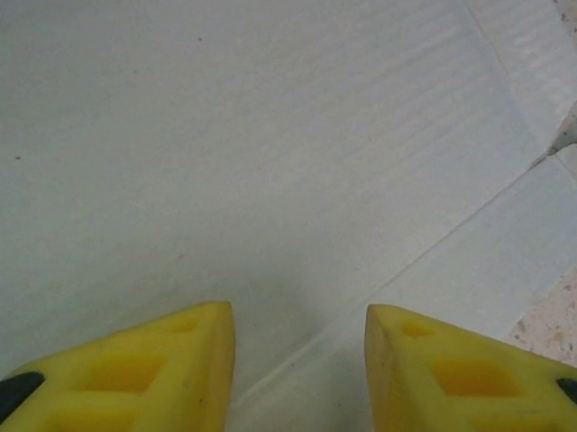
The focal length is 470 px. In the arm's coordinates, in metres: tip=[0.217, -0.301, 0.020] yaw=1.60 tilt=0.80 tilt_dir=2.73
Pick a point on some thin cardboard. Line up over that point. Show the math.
Thin cardboard: pixel (280, 92)
Going straight down, the gripper lands at: (280, 324)
Offset right in the picture ≈ -0.001 m
Offset up in the picture ≈ 0.053 m
Picture right, in the arm's axes = (cos(yaw), sin(yaw)) = (cos(1.60), sin(1.60)) = (-0.029, 1.000)
Picture up, in the arm's axes = (-sin(yaw), cos(yaw)) = (-1.000, -0.029)
Move = offset right × picture right + offset up × picture up = -0.001 × (-0.029, 1.000) + 0.053 × (-1.000, -0.029) = (-0.053, -0.003) m
New position = tip + move = (0.217, -0.301) + (-0.053, -0.003) = (0.164, -0.304) m
Length of the move = √((-0.053)² + (-0.003)²) = 0.053 m
Lined up already (within 0.02 m)? 0.053 ≥ 0.02, so no
